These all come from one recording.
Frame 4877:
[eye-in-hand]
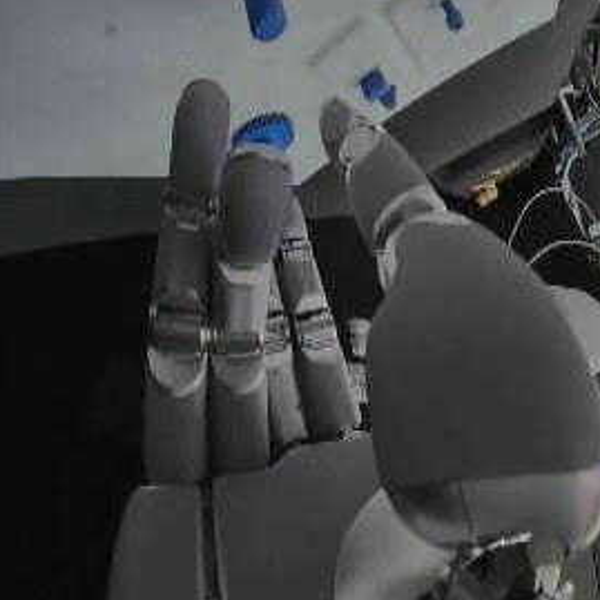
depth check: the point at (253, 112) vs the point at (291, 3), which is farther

The point at (253, 112)

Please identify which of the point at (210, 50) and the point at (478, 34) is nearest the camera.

The point at (210, 50)

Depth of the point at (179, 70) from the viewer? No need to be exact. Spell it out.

Six inches

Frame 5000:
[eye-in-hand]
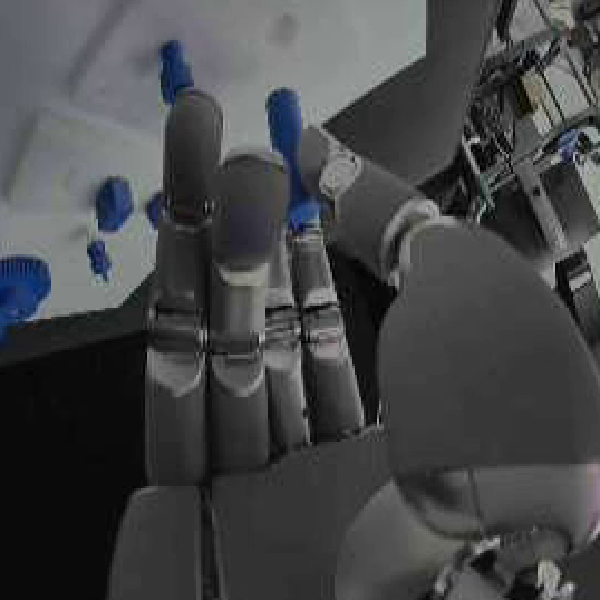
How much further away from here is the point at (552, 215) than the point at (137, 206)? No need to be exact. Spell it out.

Twenty-seven inches

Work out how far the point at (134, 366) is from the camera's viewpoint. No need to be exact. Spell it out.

Nineteen inches

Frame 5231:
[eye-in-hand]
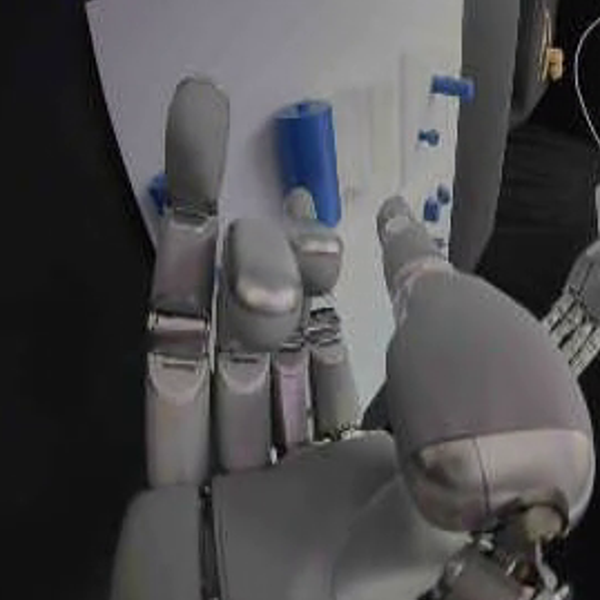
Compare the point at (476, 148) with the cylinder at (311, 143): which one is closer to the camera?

The cylinder at (311, 143)

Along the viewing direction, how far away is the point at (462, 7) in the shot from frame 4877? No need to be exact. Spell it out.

Six inches

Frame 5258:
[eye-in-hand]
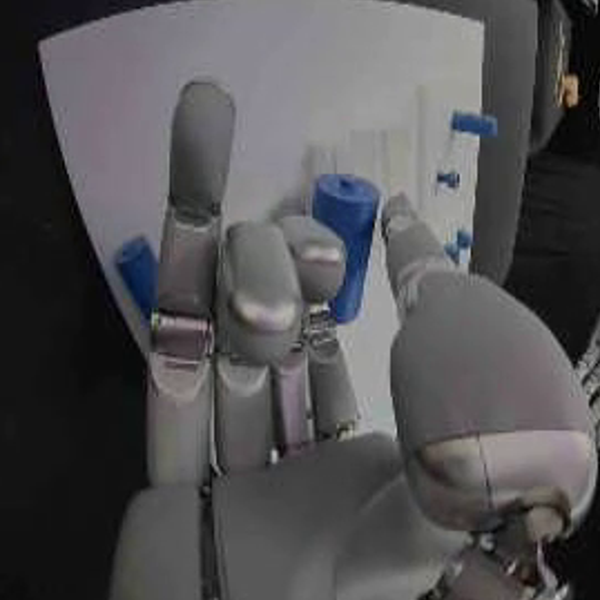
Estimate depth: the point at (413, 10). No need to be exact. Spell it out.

Seven inches

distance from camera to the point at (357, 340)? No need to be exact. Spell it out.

Nine inches

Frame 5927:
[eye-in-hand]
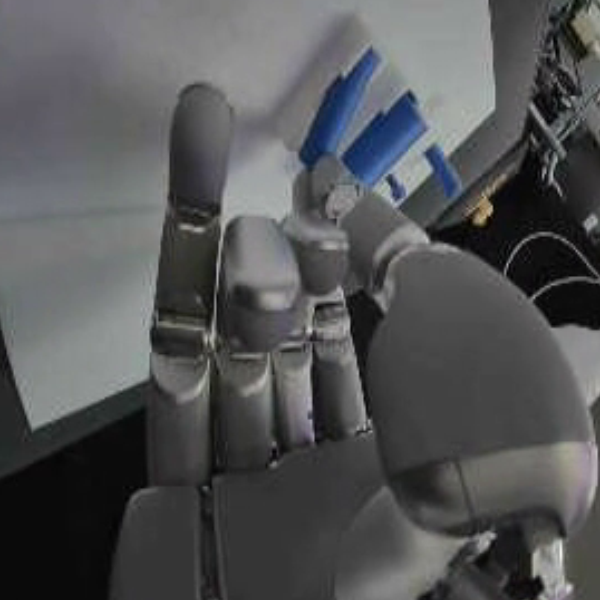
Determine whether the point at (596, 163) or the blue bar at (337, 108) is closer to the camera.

The blue bar at (337, 108)

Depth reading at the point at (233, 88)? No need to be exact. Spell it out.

Four inches

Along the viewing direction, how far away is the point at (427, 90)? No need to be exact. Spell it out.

Seven inches

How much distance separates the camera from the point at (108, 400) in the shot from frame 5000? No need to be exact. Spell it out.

Seventeen inches

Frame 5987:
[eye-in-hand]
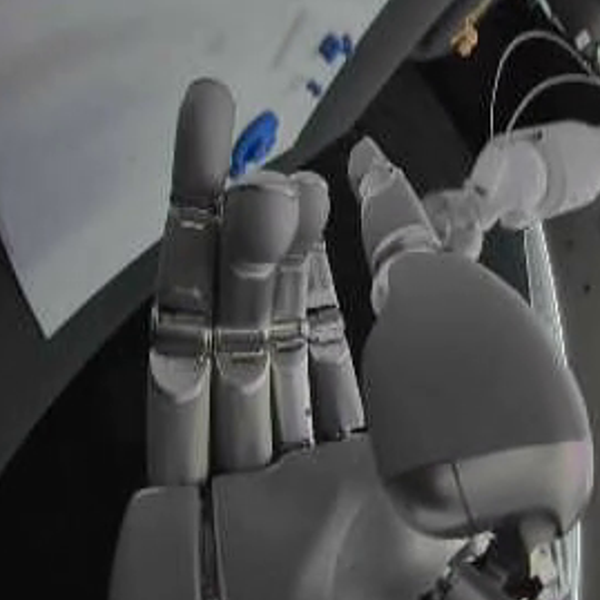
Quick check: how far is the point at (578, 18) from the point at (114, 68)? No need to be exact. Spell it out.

Sixty inches

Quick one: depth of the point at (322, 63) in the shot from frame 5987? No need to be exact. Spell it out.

Twelve inches

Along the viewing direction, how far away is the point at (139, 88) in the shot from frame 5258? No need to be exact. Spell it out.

Four inches

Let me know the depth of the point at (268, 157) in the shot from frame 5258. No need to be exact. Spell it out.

Six inches

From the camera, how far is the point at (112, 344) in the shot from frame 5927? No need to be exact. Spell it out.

Eight inches

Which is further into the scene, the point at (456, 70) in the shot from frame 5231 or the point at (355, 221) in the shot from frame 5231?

The point at (456, 70) in the shot from frame 5231

